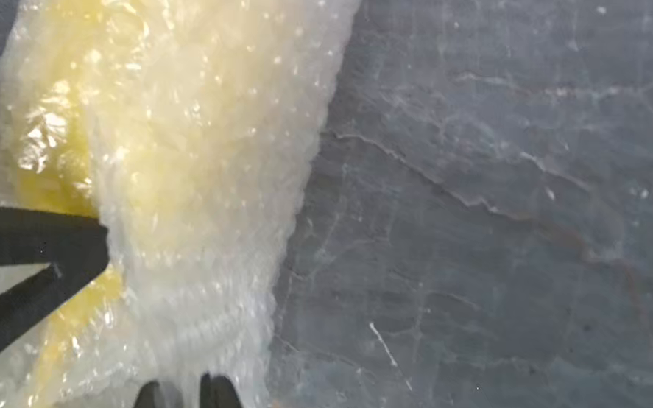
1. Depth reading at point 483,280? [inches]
8.0
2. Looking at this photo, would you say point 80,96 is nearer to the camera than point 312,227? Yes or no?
Yes
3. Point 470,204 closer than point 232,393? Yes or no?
No
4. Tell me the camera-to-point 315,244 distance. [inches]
7.9
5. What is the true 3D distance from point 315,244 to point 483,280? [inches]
2.3
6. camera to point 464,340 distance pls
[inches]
8.0
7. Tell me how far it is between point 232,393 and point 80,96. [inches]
2.9
